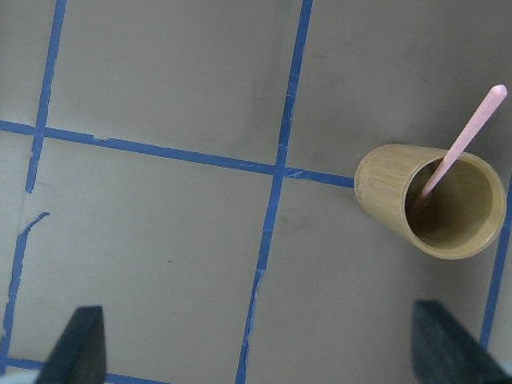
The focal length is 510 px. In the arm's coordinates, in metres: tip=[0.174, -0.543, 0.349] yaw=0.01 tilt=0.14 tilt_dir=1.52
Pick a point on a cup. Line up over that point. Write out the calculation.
Cup: at (460, 218)
Where the gripper would land: (230, 202)
Error right in the picture ~ 0.192 m
Error up in the picture ~ -0.009 m
Picture right, in the arm's axes = (cos(yaw), sin(yaw)) = (cos(0.01), sin(0.01)) = (1.000, 0.010)
Picture up, in the arm's axes = (-sin(yaw), cos(yaw)) = (-0.010, 1.000)
Move = error right * picture right + error up * picture up = 0.192 * (1.000, 0.010) + (-0.009) * (-0.010, 1.000) = (0.192, -0.007) m
Goal = tip + move = (0.174, -0.543) + (0.192, -0.007) = (0.366, -0.550) m
Distance to move = sqrt(0.192**2 + (-0.007)**2) = 0.192 m
Already lined up (within 0.02 m)? 0.192 >= 0.02, so no
